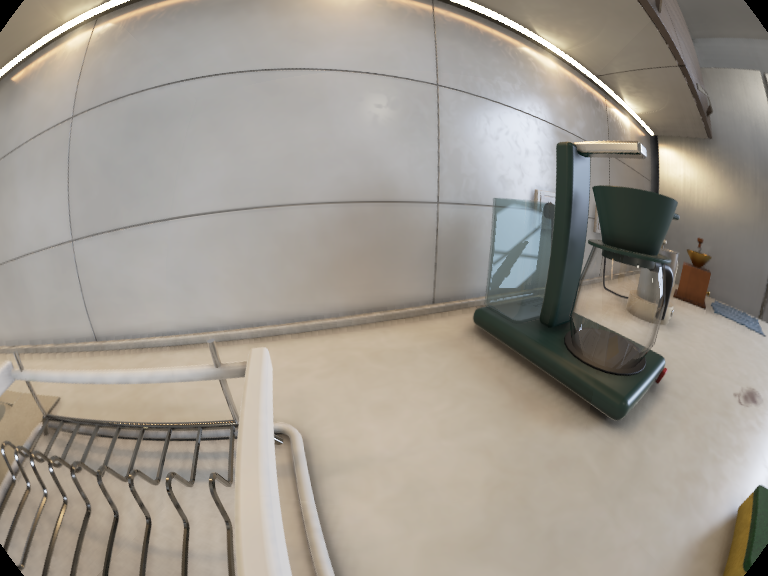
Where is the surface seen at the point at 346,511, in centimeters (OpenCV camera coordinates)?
(-2.6, 15.6, 14.9)

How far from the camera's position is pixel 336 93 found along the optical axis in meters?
0.330

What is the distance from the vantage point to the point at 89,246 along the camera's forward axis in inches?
10.01

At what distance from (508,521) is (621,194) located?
0.302 meters

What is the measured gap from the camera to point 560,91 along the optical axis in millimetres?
453

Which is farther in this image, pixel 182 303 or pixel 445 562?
pixel 182 303

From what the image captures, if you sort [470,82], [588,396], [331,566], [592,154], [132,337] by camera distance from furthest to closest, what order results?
[470,82] > [132,337] > [592,154] > [588,396] > [331,566]

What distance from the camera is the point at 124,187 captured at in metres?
0.259

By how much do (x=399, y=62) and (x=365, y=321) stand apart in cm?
42.8

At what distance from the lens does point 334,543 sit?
0.123 metres

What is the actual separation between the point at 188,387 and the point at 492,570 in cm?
34.6

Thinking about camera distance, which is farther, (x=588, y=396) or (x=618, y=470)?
(x=588, y=396)

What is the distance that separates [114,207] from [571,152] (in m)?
0.633

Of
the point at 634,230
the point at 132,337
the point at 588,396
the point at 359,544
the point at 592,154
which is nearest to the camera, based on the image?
the point at 359,544

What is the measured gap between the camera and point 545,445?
193 millimetres

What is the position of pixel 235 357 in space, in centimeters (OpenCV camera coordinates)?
(-20.3, 9.5, 33.4)

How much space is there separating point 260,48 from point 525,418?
0.575 meters

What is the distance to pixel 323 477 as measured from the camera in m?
0.177

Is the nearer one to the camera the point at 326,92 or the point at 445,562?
the point at 445,562

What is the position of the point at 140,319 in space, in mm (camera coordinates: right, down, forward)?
(-386, 50, 320)

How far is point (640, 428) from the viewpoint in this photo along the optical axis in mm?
176

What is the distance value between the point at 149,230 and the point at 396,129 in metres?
0.399

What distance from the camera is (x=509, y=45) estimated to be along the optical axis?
0.381 metres
